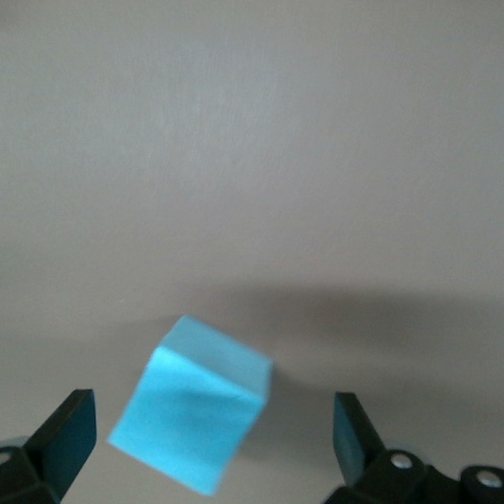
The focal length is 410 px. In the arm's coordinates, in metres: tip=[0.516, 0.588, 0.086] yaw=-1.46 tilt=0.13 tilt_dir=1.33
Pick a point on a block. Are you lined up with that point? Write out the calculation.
Block: at (198, 398)
Where the gripper would land: (246, 336)
Offset right in the image ≈ -0.018 m
Offset up in the image ≈ -0.016 m
Image right, in the arm's axes = (cos(yaw), sin(yaw)) = (cos(-1.46), sin(-1.46)) = (0.111, -0.994)
Image up, in the arm's axes = (-sin(yaw), cos(yaw)) = (0.994, 0.111)
Move = offset right × image right + offset up × image up = -0.018 × (0.111, -0.994) + (-0.016) × (0.994, 0.111) = (-0.018, 0.016) m
New position = tip + move = (0.516, 0.588) + (-0.018, 0.016) = (0.498, 0.604) m
Distance to move = √((-0.018)² + 0.016²) = 0.024 m
Lined up (within 0.02 m)? 0.024 ≥ 0.02, so no
